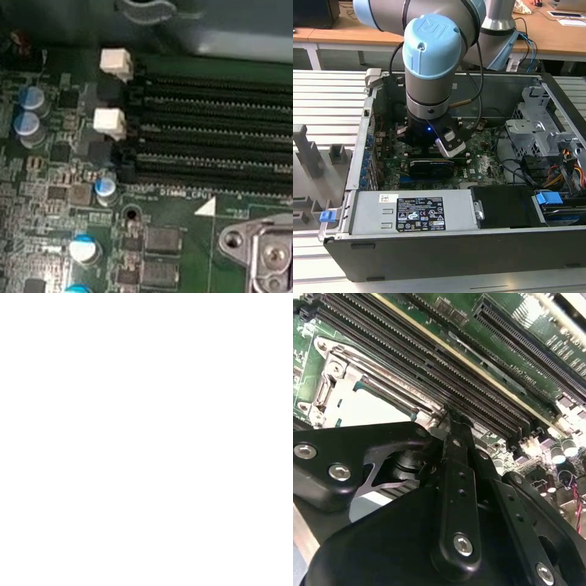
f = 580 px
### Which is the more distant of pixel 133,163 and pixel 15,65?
pixel 15,65

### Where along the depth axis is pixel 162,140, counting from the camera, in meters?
0.186 meters

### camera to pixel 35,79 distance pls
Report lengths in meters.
0.201 meters

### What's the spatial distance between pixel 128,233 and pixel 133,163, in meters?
0.022 meters

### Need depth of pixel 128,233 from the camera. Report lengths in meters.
0.179 meters

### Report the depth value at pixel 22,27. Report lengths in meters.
0.198 meters

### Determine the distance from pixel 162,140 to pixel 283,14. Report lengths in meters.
0.054 meters

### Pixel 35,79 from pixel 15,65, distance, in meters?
0.009 meters

